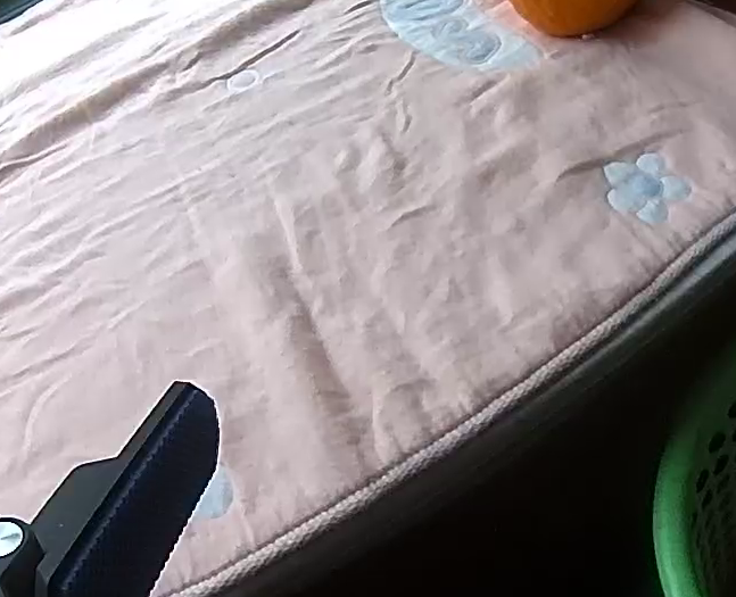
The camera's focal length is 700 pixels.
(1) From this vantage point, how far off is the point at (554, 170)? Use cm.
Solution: ~32.7 centimetres.
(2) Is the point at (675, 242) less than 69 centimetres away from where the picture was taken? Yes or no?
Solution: Yes.
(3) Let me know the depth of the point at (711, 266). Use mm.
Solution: ~274 millimetres.
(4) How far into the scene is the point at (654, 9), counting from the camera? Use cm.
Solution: ~38.5 centimetres.
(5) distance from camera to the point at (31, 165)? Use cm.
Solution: ~46.4 centimetres.
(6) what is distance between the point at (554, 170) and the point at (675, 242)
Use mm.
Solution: ~74 millimetres.
